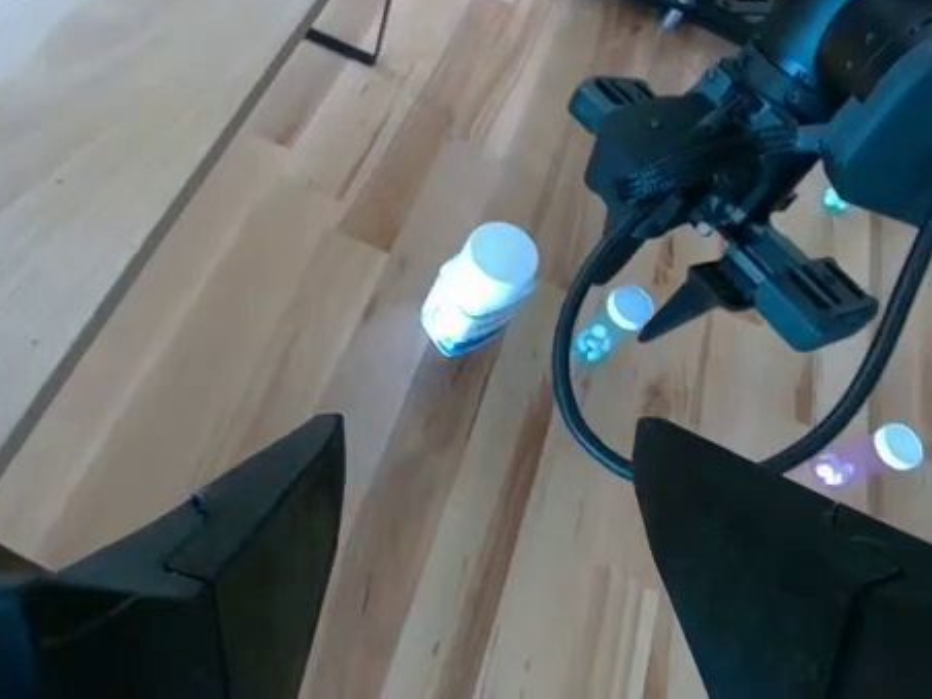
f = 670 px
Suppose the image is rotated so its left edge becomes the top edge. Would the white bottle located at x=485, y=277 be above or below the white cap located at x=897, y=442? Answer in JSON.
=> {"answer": "above"}
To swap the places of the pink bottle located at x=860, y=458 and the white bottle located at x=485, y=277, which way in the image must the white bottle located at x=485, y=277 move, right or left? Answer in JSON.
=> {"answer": "right"}
